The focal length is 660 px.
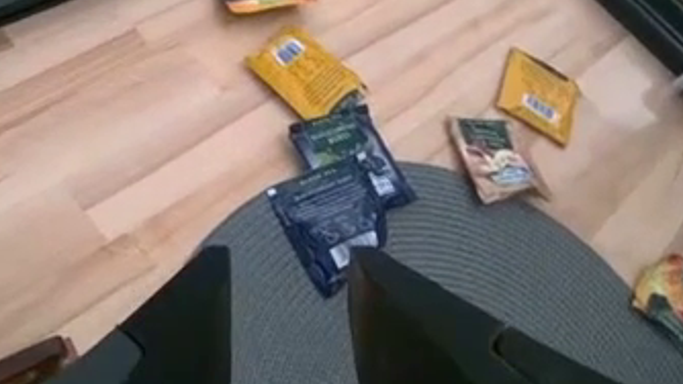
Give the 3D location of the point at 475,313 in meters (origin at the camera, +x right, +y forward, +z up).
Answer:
(0.016, 0.084, -0.015)

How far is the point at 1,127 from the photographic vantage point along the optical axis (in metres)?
0.354

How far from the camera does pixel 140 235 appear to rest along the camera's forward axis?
362 millimetres

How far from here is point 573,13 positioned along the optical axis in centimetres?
63.7

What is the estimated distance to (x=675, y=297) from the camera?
506mm

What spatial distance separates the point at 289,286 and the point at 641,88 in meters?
0.400

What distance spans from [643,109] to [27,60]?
1.649 feet

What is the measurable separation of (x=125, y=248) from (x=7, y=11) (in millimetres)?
168

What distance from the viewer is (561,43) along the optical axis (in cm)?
60.8

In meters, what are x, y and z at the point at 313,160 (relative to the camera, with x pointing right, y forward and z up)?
(-0.019, 0.426, 0.020)

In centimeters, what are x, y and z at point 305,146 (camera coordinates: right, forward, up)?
(-2.5, 42.9, 3.0)

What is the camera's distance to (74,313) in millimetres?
328

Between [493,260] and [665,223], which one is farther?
[665,223]

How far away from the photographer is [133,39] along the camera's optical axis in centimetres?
42.1

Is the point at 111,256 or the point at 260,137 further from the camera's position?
the point at 260,137

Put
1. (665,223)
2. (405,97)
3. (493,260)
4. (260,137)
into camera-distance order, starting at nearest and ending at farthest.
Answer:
(260,137), (493,260), (405,97), (665,223)

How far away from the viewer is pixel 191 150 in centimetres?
40.1

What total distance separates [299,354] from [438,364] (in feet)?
1.011

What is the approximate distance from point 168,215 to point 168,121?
65 mm

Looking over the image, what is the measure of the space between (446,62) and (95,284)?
12.84 inches

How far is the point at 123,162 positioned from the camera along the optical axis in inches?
14.89

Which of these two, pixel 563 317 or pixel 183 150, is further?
pixel 563 317

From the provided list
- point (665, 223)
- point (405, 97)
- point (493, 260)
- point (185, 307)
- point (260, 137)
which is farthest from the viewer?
point (665, 223)
